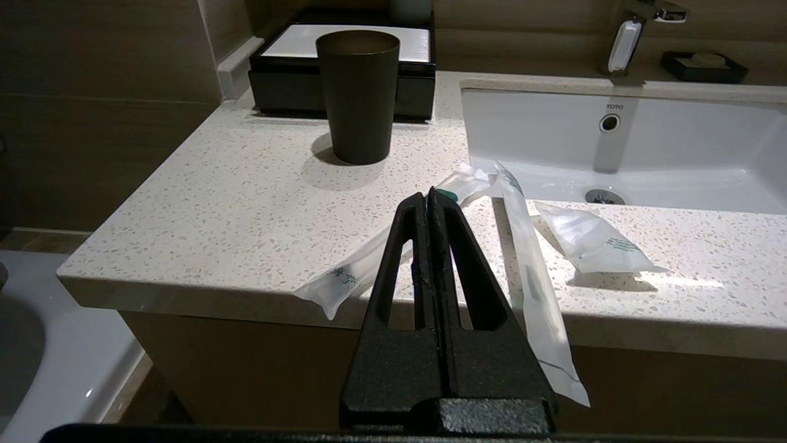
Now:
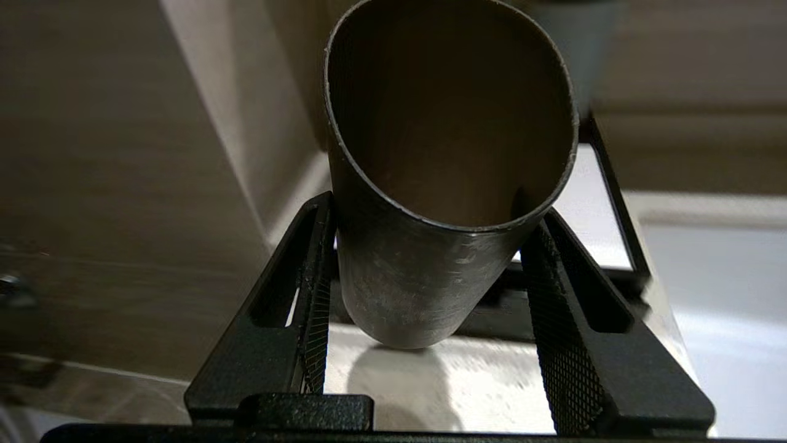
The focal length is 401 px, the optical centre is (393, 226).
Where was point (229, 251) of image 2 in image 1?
[189, 79]
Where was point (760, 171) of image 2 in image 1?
[535, 67]
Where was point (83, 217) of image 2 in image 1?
[76, 47]
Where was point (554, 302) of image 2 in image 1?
on the gripper
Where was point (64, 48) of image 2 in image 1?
out of view
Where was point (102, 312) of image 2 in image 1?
[69, 156]
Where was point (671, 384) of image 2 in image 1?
on the gripper
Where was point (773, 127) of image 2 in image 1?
[547, 46]
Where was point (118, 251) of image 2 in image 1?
[99, 82]
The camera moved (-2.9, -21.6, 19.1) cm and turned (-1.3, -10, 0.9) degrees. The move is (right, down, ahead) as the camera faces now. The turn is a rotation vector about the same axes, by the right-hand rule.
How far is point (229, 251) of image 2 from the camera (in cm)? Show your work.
In image 1: (189, 79)
Lens distortion: small
Without the rotation = (189, 79) rotated by (1.3, 10, -0.9) degrees = (267, 82)
Shift in y = 82 - 251 = -169 px
Pixels from centre = 82 - 226 = -144 px
Depth = (focal length * move down - pixels from centre * move ahead) / shift = (401 * (-21.6) - (-144) * 19.1) / (-169) = (-8661.6 - (-2750.4)) / (-169) = -5911.2 / (-169) = 35.0 cm
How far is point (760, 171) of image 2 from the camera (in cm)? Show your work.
In image 1: (535, 67)
Lens distortion: small
Without the rotation = (535, 67) rotated by (1.3, 10, -0.9) degrees = (619, 40)
Shift in x = 619 - 760 = -141 px
Pixels from centre = 619 - 393 = 226 px
Depth = (focal length * move right - pixels from centre * move ahead) / shift = (401 * (-2.9) - 226 * 19.1) / (-141) = (-1162.9 - 4316.6) / (-141) = -5479.5 / (-141) = 38.9 cm
